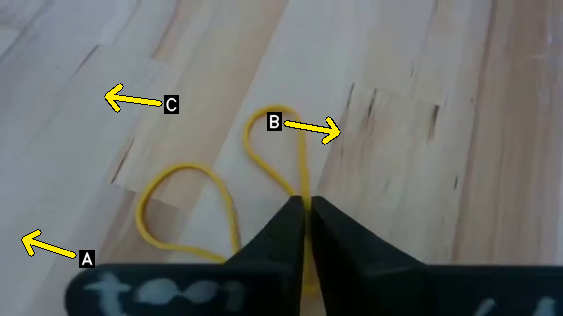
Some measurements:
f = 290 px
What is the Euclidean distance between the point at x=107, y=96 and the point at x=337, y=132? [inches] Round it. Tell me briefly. Looks like 3 inches.
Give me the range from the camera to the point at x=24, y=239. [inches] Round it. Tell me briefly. I'd say 4 inches.
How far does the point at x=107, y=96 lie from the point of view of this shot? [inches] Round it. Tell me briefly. It's about 4 inches away.
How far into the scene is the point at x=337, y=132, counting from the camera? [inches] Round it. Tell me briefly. 4 inches, roughly.
